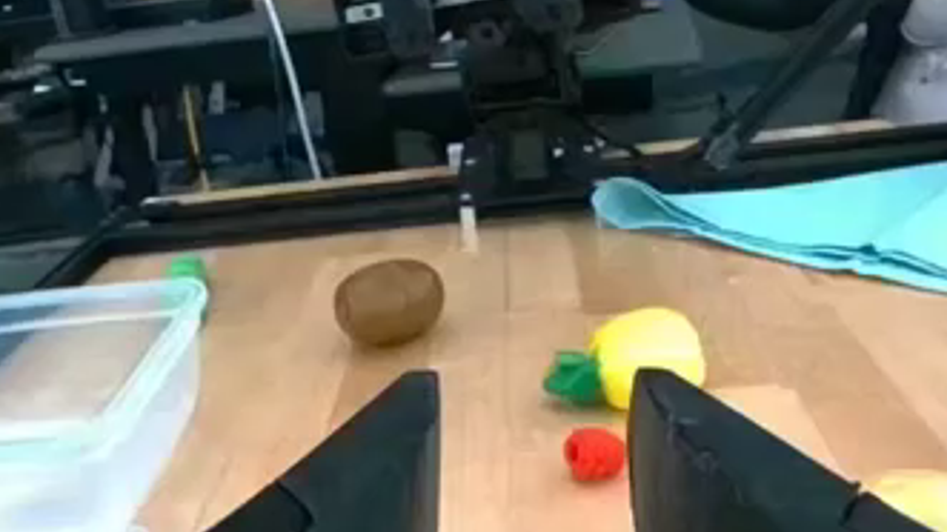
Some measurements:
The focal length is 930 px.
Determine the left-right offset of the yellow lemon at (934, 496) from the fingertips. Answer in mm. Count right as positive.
151

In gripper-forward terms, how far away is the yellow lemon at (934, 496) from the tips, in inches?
6.6

